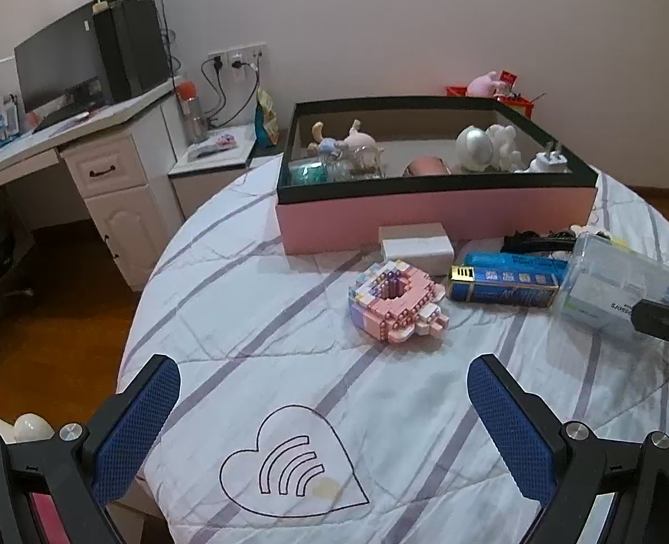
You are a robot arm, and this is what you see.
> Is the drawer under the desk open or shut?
It is shut.
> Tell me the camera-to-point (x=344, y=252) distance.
roughly 10.3 in
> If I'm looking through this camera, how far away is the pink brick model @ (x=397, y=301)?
roughly 7.6 in
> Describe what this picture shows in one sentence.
A gripper reaches over a surface covered with a striped white cloth, on which sit a small pink brick model, a pink and black box of trinkets and some other small items, with a desk and monitor in the background.
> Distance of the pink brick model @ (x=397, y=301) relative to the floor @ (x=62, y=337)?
roughly 59.3 in
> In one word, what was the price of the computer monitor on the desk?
Unknown
